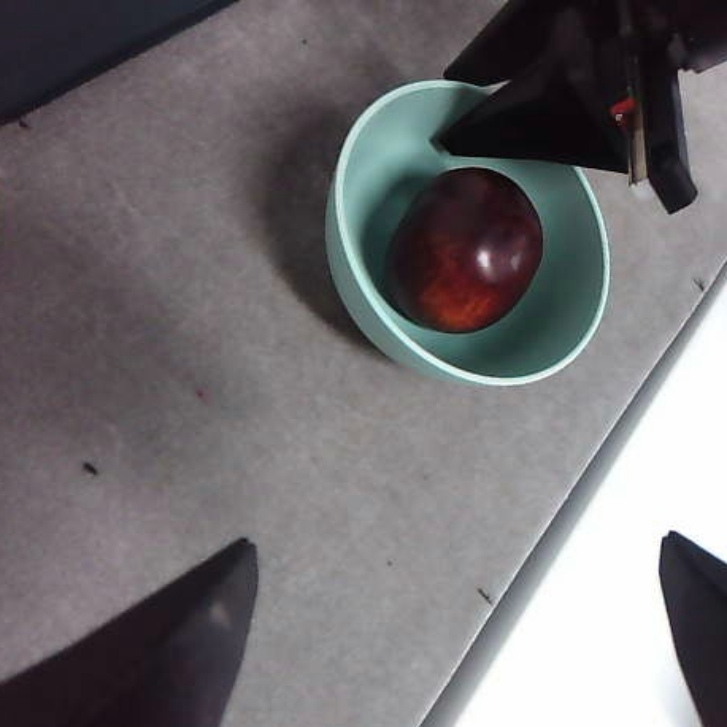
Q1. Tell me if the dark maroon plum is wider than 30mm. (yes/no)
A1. yes

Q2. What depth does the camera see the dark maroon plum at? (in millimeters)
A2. 268mm

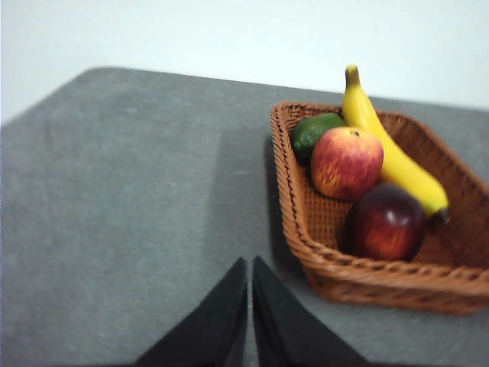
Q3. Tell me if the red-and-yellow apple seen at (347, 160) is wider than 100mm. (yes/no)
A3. no

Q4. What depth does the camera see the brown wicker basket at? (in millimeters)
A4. 213mm

